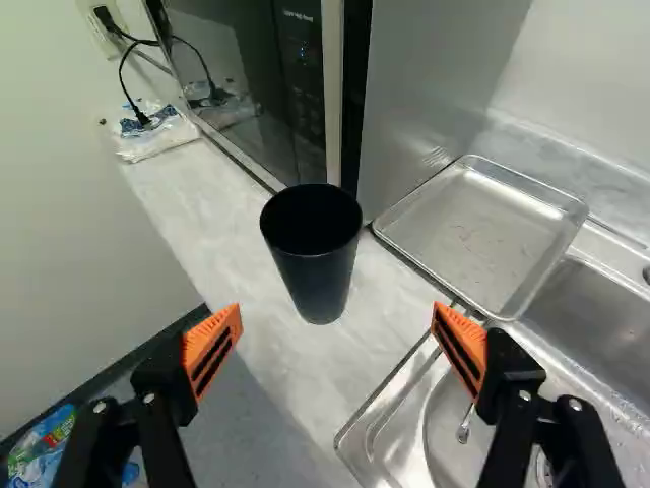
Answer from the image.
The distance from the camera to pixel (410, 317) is 32.6 centimeters.
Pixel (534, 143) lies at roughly 44.7 centimeters from the camera.
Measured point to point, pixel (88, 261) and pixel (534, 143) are 120.5 centimeters apart.
